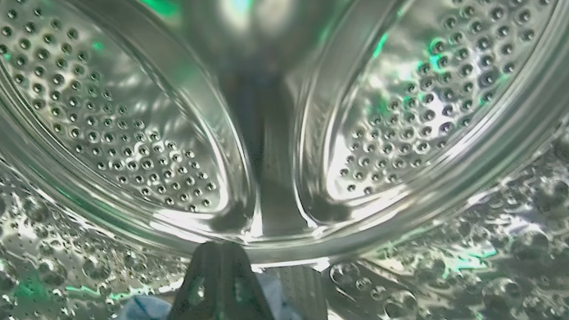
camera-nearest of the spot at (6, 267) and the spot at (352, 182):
the spot at (6, 267)
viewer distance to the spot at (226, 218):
352 millimetres
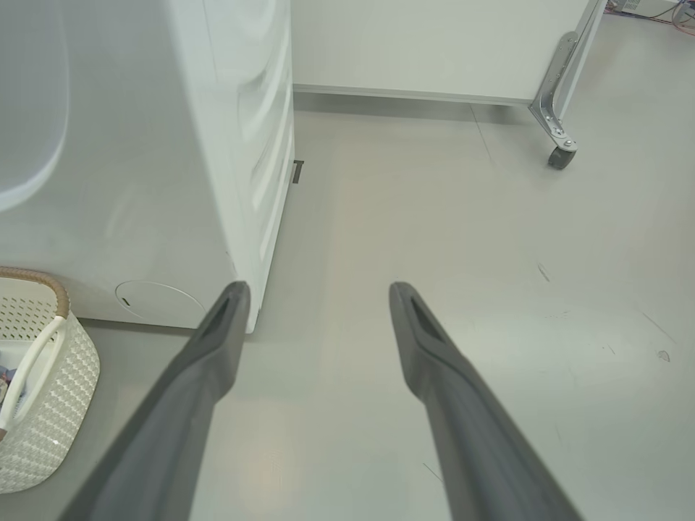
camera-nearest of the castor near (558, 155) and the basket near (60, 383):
the basket
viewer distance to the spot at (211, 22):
259 millimetres
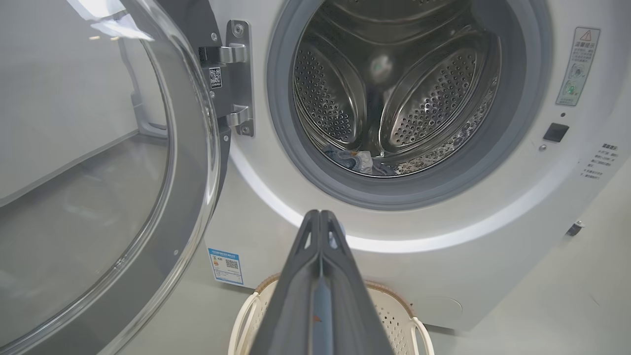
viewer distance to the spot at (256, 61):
290 millimetres
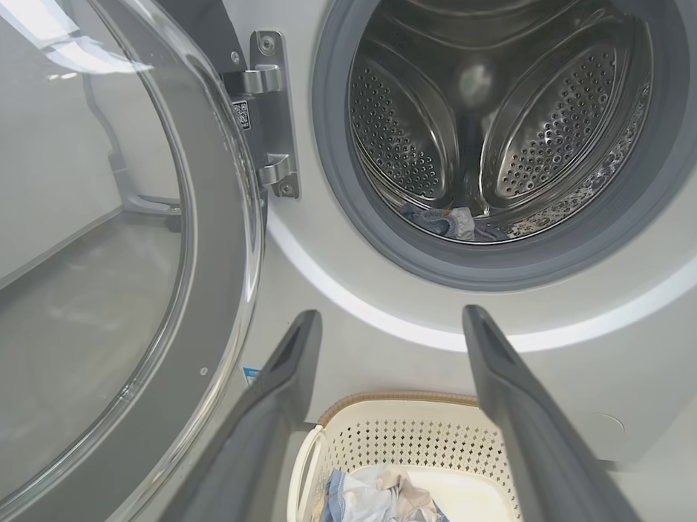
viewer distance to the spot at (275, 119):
339 millimetres
